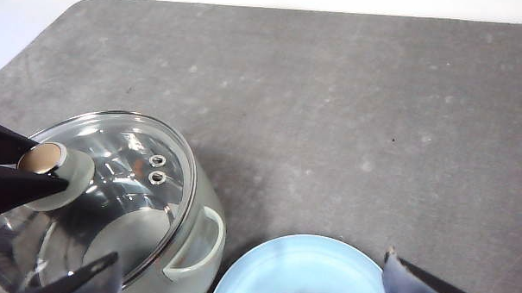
Side offset from my fingertips to the knob located at 44,158?
Left: 18.0 cm
Give the two-axis move, ignoring depth, that centers the gripper on the plate located at 349,284.
Right: 10.5 cm, down: 17.6 cm
10 cm forward along the gripper axis — would that still leave it short of the plate located at 349,284? True or false?
True
